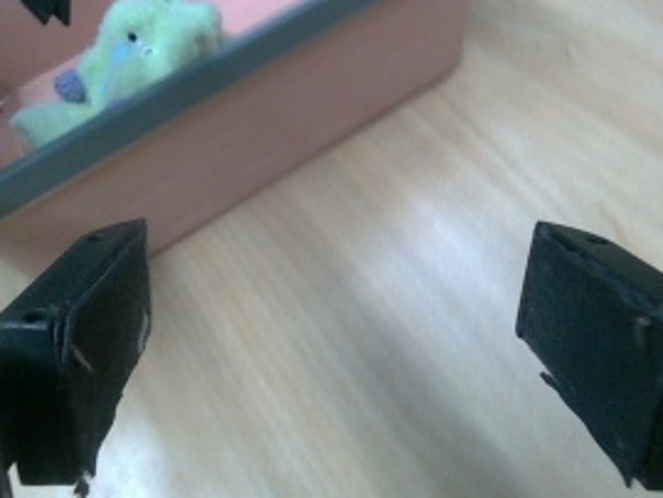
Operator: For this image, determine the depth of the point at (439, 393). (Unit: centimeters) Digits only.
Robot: 20.1
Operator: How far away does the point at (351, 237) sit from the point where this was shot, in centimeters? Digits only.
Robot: 23.9
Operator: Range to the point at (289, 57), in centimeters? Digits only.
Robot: 20.0
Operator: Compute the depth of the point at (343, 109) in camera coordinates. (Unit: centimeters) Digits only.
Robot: 24.6
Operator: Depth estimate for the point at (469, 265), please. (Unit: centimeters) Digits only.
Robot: 22.5
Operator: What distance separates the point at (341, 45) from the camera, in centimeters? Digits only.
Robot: 21.3
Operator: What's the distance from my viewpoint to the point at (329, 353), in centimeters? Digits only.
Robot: 21.4
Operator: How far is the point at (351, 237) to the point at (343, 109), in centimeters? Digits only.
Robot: 6.0
